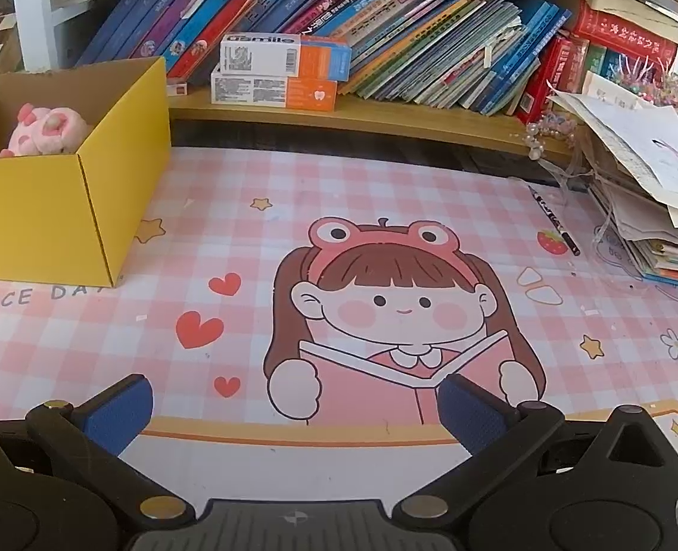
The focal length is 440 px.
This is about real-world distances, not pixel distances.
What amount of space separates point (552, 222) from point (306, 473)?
39.2cm

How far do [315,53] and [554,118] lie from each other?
0.347 metres

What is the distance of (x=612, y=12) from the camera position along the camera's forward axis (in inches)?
17.44

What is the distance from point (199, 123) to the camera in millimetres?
526

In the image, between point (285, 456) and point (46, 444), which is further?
point (285, 456)

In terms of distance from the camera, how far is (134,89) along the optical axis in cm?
31.7

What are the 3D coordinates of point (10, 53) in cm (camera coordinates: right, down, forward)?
(-40.8, -28.5, 39.7)

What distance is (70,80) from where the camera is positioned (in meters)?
0.379

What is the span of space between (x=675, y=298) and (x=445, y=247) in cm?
29.9

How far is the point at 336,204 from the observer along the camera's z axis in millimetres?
430

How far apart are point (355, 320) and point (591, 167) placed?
1.405 ft

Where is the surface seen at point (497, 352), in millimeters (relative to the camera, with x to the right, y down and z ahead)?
(122, 58, 323)

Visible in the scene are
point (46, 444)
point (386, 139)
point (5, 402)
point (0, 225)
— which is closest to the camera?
point (46, 444)

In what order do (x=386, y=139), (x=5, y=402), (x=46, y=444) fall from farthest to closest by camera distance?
(x=386, y=139), (x=5, y=402), (x=46, y=444)

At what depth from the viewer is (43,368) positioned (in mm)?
252

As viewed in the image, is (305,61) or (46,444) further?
(305,61)

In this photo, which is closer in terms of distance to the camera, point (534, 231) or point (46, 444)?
point (46, 444)

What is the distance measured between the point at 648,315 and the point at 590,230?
13.3 centimetres

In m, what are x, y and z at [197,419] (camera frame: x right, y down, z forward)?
(-0.084, 0.088, 0.251)

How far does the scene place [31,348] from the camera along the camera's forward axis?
0.856 feet

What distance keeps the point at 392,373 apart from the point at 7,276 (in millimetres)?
316

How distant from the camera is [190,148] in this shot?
476mm

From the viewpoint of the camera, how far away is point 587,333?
351mm
